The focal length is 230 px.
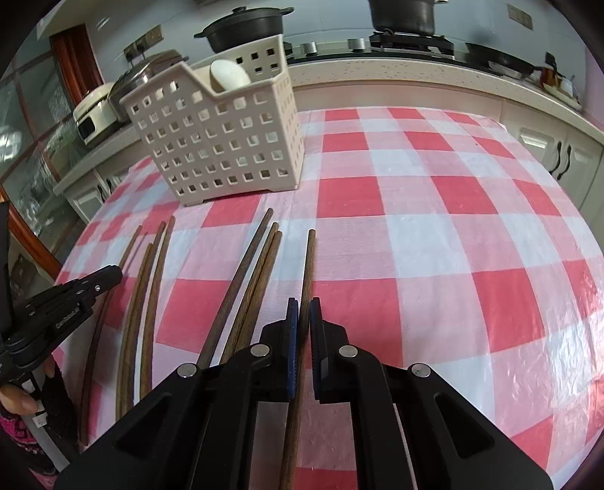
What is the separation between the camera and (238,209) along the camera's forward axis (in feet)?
0.710

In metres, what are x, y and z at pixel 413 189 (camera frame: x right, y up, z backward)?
(0.100, 0.054, -0.190)

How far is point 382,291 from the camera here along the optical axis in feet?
0.447

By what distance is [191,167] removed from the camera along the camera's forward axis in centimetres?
20.1

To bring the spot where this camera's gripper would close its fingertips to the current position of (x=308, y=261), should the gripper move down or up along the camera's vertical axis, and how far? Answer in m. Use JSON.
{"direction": "up", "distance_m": 0.028}

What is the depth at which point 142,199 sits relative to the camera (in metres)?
0.296

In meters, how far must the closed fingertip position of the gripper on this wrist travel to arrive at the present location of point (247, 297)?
0.044

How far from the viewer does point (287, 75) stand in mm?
174

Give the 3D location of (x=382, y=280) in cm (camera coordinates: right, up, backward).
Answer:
(5.0, -2.0, -14.1)

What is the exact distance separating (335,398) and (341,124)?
347 millimetres

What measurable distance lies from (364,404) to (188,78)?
0.712ft

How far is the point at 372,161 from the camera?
0.753 ft

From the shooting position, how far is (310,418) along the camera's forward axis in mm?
97

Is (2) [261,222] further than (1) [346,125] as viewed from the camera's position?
No

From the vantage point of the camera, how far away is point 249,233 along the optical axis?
192 millimetres

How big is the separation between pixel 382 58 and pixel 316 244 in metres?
0.370

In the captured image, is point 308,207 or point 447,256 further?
point 308,207

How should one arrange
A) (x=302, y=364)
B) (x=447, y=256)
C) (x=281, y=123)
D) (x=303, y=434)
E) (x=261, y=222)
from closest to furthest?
(x=303, y=434) < (x=302, y=364) < (x=447, y=256) < (x=281, y=123) < (x=261, y=222)

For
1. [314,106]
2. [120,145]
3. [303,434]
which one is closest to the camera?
[303,434]

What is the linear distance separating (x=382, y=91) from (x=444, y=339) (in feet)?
1.326

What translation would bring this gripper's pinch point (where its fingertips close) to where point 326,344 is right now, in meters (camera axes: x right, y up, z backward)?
(0.007, 0.002, 0.050)

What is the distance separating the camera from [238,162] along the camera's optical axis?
0.195m

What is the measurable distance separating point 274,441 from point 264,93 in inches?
8.74

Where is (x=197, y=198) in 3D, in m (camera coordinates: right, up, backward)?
(-0.116, 0.055, -0.233)

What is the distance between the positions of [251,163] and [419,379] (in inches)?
7.84

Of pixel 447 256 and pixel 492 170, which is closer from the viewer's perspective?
pixel 447 256

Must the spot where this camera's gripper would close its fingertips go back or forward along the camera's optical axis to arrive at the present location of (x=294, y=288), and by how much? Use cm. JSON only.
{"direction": "forward", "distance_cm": 2.0}
